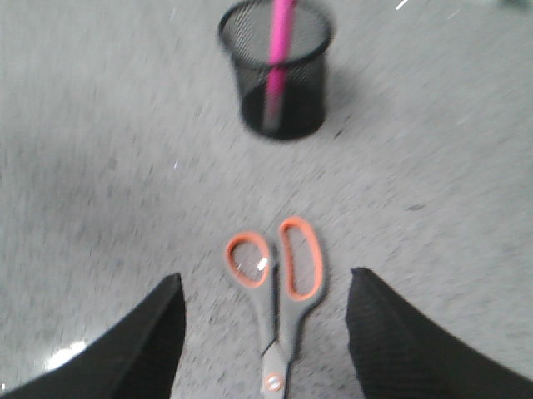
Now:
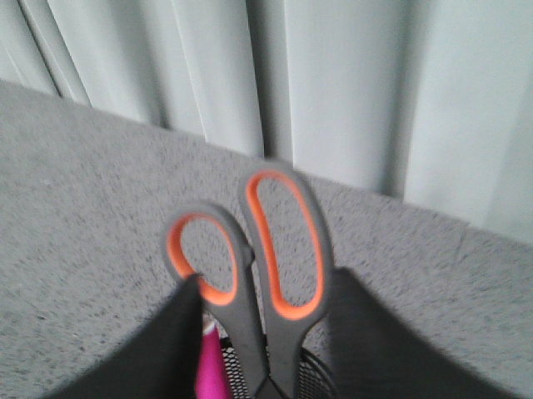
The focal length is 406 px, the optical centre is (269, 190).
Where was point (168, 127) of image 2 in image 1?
out of view
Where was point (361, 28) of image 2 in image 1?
out of view
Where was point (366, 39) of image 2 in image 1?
out of view
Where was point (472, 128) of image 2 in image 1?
out of view
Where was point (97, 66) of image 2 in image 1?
out of view
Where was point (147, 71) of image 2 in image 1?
out of view
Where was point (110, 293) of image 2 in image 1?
[181, 13]
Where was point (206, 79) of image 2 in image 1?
out of view
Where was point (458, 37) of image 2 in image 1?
out of view
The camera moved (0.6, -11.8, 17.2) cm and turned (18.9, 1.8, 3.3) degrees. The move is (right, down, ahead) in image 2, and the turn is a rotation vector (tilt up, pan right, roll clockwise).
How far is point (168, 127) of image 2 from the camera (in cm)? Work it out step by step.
Match in image 1: out of view, so can't triangulate
Depth ≈ 53.3 cm
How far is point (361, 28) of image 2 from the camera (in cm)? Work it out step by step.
Match in image 1: out of view, so can't triangulate
Depth ≈ 32.3 cm
